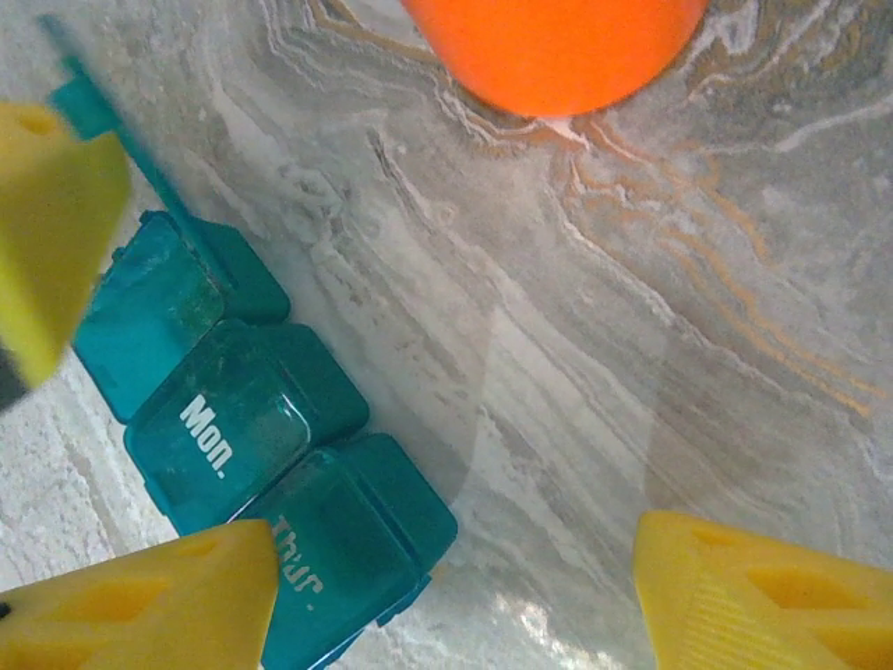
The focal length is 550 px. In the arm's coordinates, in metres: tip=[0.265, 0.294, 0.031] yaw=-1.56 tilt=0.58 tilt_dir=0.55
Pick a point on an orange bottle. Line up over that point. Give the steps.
Orange bottle: pixel (535, 56)
Spot straight below the gripper: (478, 518)
Error right in the picture ≈ 0.018 m
Error up in the picture ≈ 0.076 m
Picture right, in the arm's axes = (cos(yaw), sin(yaw)) = (cos(-1.56), sin(-1.56)) = (0.011, -1.000)
Picture up, in the arm's axes = (-sin(yaw), cos(yaw)) = (1.000, 0.011)
Move = error right * picture right + error up * picture up = 0.018 * (0.011, -1.000) + 0.076 * (1.000, 0.011) = (0.076, -0.017) m
New position = tip + move = (0.265, 0.294) + (0.076, -0.017) = (0.341, 0.277) m
Length of the move = sqrt(0.076^2 + (-0.017)^2) = 0.078 m
Lined up before moving (within 0.02 m)? 0.078 >= 0.02, so no
